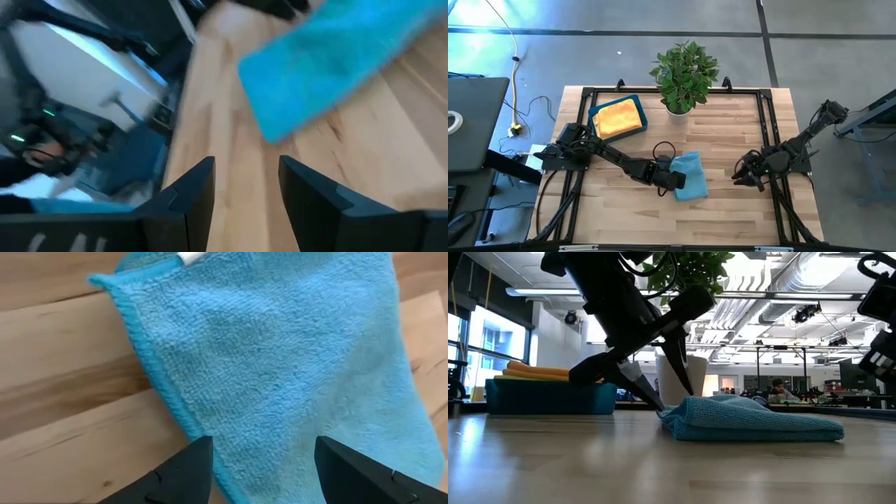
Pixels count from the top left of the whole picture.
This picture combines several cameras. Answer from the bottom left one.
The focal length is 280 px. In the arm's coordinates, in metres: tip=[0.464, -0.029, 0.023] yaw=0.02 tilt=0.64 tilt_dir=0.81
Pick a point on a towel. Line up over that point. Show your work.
Towel: at (284, 348)
Spot straight below the gripper: (247, 447)
Gap right in the image ~ 0.020 m
Gap up in the image ~ 0.049 m
Image right, in the arm's axes = (cos(yaw), sin(yaw)) = (cos(0.02), sin(0.02)) = (1.000, 0.020)
Image up, in the arm's axes = (-sin(yaw), cos(yaw)) = (-0.020, 1.000)
Move = gap right * image right + gap up * image up = 0.020 * (1.000, 0.020) + 0.049 * (-0.020, 1.000) = (0.019, 0.049) m
Goal = tip + move = (0.464, -0.029) + (0.019, 0.049) = (0.483, 0.020) m
Length of the move = sqrt(0.019**2 + 0.049**2) = 0.053 m
Lined up already (within 0.02 m)? 0.053 >= 0.02, so no
